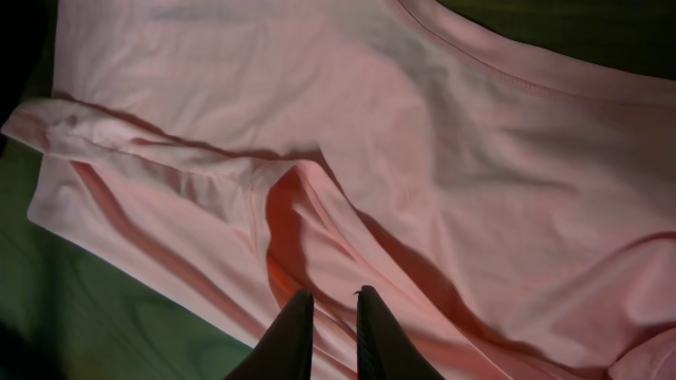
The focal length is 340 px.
1. gripper pushed 60mm where it points... still short of the pink fabric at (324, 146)? Format: JSON
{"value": true}
2. by how far is the pink fabric above or below the gripper axis in the wrist cam image
Use mm. No need to be exact. Format: JSON Positive means up.
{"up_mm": 2}
3. What side-to-side motion aligns the claw with the pink fabric? Use mm. No need to be exact. Format: JSON Count right as positive.
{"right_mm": -8}
